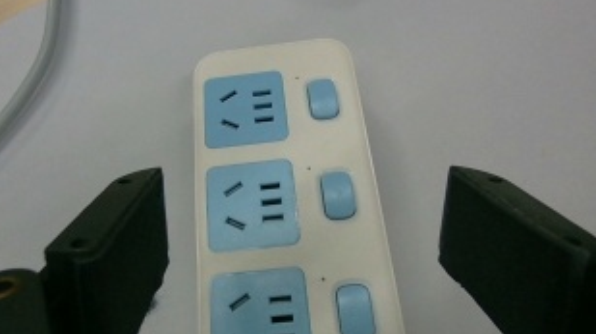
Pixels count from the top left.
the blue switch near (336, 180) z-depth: 16.1cm
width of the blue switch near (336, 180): 1.2cm
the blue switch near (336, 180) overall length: 1.8cm
